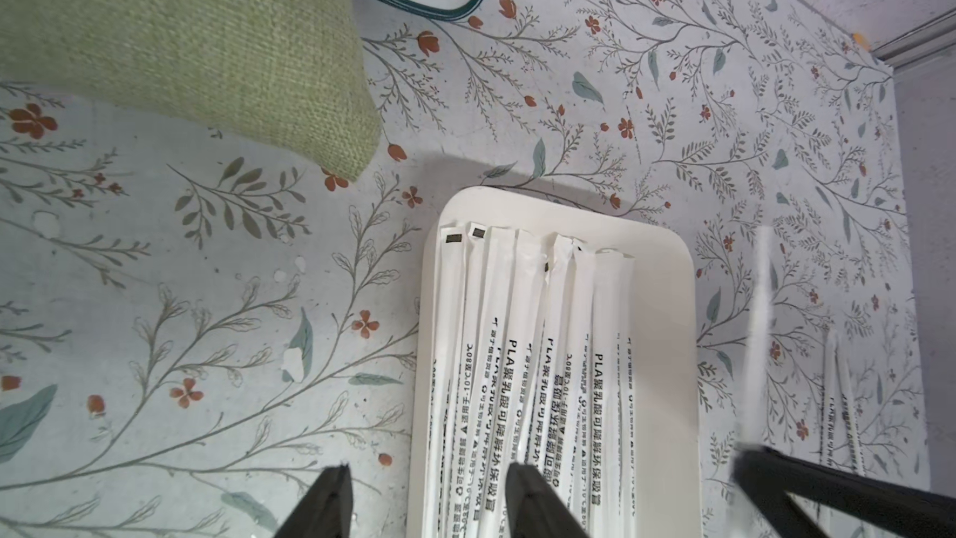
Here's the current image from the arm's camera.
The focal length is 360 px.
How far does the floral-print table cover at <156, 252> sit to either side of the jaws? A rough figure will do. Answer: Left by 13 centimetres
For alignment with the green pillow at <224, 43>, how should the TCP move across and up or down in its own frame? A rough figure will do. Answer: Left by 6 centimetres and up by 10 centimetres
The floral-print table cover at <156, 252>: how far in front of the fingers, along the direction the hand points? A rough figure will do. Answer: Roughly 9 centimetres
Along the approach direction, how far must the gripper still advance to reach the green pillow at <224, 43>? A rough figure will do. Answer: Roughly 7 centimetres
